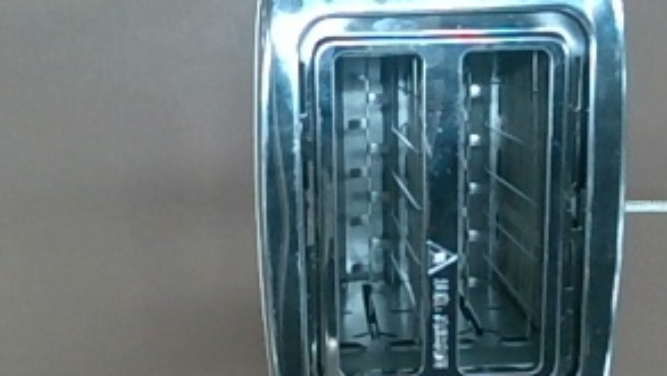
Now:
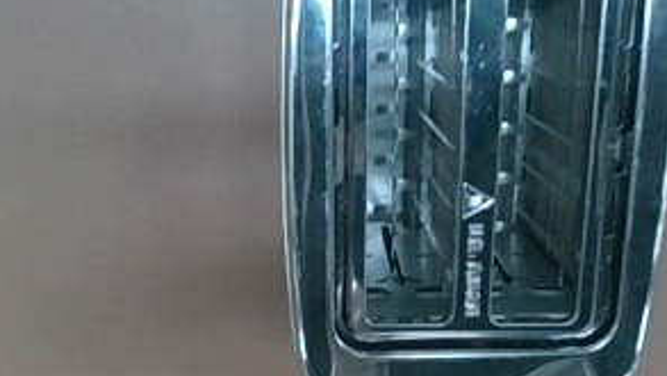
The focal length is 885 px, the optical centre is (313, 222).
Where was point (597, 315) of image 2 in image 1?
[561, 364]
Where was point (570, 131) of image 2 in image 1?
[530, 189]
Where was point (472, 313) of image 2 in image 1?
[440, 364]
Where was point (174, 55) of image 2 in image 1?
[162, 126]
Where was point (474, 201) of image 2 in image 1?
[438, 258]
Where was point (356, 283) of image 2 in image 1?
[330, 339]
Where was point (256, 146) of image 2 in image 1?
[242, 211]
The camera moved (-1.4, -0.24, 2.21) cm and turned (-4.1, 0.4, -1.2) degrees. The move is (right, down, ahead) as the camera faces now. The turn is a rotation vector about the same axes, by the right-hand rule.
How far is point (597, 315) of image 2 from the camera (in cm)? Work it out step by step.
Match in image 1: (561, 364)
Lens distortion: small
Without the rotation = (561, 364) rotated by (4.1, -0.4, 1.2) degrees = (550, 304)
Parallax in x = 550 − 597 = -47 px
Pixels from centre = 550 − 313 = 237 px
Depth = (focal length × move right − pixels from centre × move ahead) ÷ parallax = (885 × (-1.4) − 237 × 2.21) ÷ (-47) = (-1239 − 523.77) ÷ (-47) = -1762.77 ÷ (-47) = 37.5 cm
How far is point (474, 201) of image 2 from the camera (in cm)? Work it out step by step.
Match in image 1: (438, 258)
Lens distortion: small
Without the rotation = (438, 258) rotated by (4.1, -0.4, 1.2) degrees = (432, 197)
Parallax in x = 432 − 474 = -42 px
Pixels from centre = 432 − 313 = 119 px
Depth = (focal length × move right − pixels from centre × move ahead) ÷ parallax = (885 × (-1.4) − 119 × 2.21) ÷ (-42) = (-1239 − 262.99) ÷ (-42) = -1501.99 ÷ (-42) = 35.8 cm
